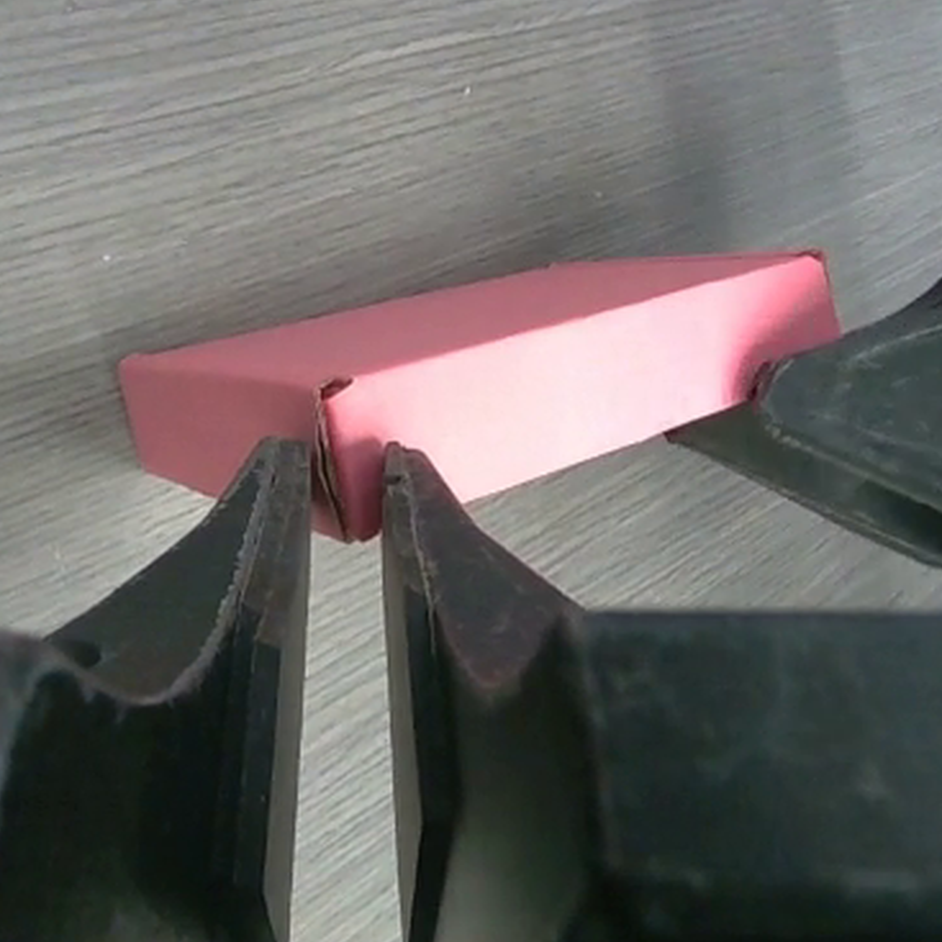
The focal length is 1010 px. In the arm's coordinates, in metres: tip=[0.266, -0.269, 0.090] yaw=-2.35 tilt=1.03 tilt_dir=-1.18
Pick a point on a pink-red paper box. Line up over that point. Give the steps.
Pink-red paper box: at (524, 376)
Spot straight below the gripper: (337, 466)
Gap right in the picture ≈ 0.037 m
Gap up in the picture ≈ 0.014 m
Picture right, in the arm's axes = (cos(yaw), sin(yaw)) = (cos(-2.35), sin(-2.35)) = (-0.703, -0.711)
Picture up, in the arm's axes = (-sin(yaw), cos(yaw)) = (0.711, -0.703)
Move = gap right × picture right + gap up × picture up = 0.037 × (-0.703, -0.711) + 0.014 × (0.711, -0.703) = (-0.016, -0.036) m
New position = tip + move = (0.266, -0.269) + (-0.016, -0.036) = (0.250, -0.305) m
Length of the move = √((-0.016)² + (-0.036)²) = 0.039 m
Lined up already (within 0.02 m)? 0.039 ≥ 0.02, so no
